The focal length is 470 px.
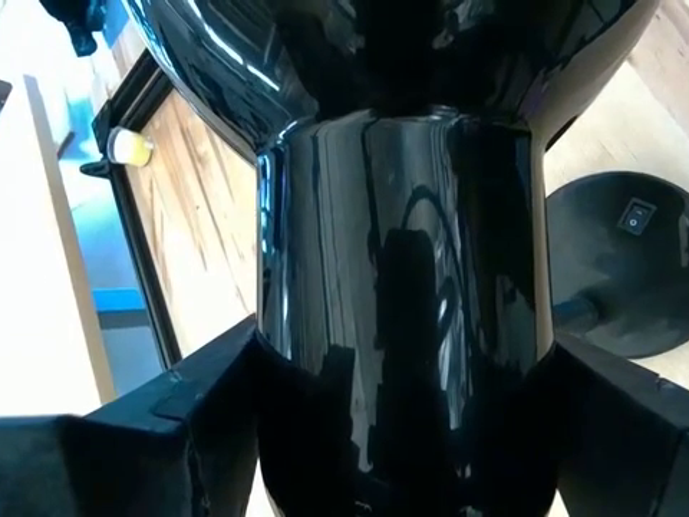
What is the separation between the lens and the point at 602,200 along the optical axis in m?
0.31

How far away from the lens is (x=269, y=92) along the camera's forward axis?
0.08 metres

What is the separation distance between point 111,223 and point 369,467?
0.76 m

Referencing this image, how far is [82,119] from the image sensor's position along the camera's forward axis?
0.81 meters

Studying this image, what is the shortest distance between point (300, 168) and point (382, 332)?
0.101ft

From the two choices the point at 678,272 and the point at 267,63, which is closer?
the point at 267,63

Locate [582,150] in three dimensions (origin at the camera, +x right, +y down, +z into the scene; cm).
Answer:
(17.6, -8.0, 34.2)

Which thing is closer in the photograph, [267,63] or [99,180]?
[267,63]

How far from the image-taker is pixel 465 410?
0.238ft

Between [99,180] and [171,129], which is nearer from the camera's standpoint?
[171,129]

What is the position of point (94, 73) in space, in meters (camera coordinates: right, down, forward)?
(-0.440, -0.324, 0.816)

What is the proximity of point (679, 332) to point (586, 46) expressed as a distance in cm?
28.2

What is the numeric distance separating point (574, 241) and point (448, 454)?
0.920 feet

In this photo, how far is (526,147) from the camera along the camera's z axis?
0.08 meters

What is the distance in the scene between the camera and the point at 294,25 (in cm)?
7.1

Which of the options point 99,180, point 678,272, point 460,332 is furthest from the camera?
point 99,180

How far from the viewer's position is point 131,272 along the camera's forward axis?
707 millimetres

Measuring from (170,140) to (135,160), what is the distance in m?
0.07

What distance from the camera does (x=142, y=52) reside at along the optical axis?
2.221 ft

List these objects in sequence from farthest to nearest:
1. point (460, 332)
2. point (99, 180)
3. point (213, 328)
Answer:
point (99, 180) → point (213, 328) → point (460, 332)

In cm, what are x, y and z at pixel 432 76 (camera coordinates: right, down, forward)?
(1.4, -2.8, 7.3)

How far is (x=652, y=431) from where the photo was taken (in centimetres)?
6.7

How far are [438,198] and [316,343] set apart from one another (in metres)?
0.03
